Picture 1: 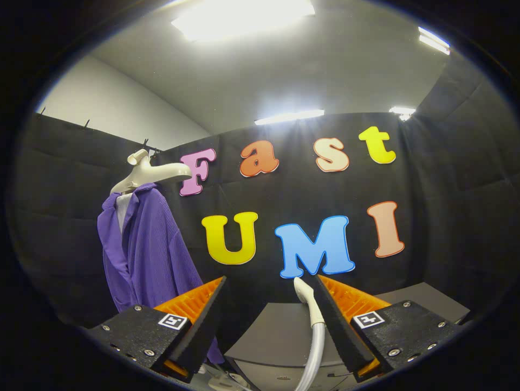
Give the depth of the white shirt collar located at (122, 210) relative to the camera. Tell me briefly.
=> That's 399mm.
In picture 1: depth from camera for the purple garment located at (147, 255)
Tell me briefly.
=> It's 320mm away.
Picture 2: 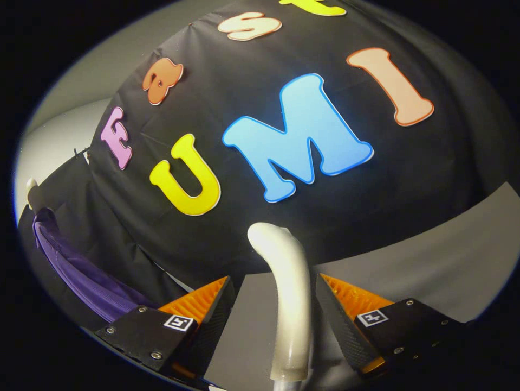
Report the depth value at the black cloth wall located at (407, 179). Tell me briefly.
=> 369mm, roughly.
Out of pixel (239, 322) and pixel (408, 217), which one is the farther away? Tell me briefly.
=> I'd go with pixel (408, 217).
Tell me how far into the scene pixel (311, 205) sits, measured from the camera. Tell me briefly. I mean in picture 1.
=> Somewhere near 801mm.
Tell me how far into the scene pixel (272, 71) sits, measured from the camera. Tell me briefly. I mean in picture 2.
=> About 357mm.
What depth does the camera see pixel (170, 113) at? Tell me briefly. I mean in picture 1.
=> The camera is 2081mm from pixel (170, 113).
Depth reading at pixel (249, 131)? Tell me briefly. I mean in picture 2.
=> About 469mm from the camera.
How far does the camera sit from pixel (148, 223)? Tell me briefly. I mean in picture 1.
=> About 339mm from the camera.
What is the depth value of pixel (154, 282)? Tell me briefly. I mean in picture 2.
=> Somewhere near 816mm.
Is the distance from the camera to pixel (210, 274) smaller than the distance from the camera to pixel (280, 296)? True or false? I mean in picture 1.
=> false
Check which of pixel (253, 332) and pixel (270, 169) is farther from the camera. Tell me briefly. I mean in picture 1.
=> It would be pixel (270, 169).
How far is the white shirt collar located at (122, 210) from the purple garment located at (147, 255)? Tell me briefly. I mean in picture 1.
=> They're about 196mm apart.
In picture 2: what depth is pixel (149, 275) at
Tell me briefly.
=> It's 813mm away.
